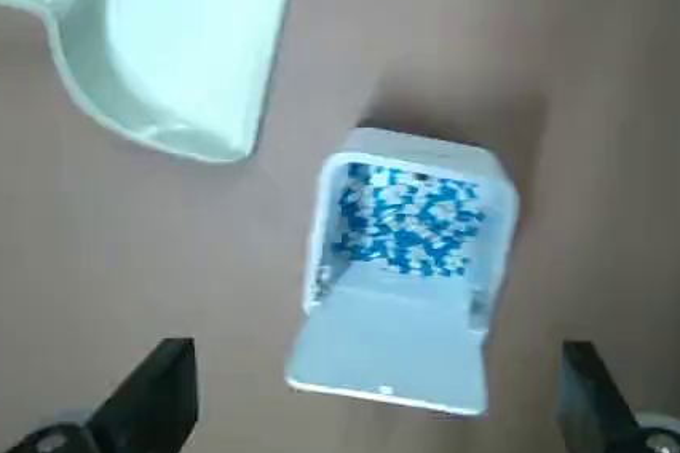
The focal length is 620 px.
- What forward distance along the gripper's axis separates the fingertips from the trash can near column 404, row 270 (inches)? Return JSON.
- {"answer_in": 17}
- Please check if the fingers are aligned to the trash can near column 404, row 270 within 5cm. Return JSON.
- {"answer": false}
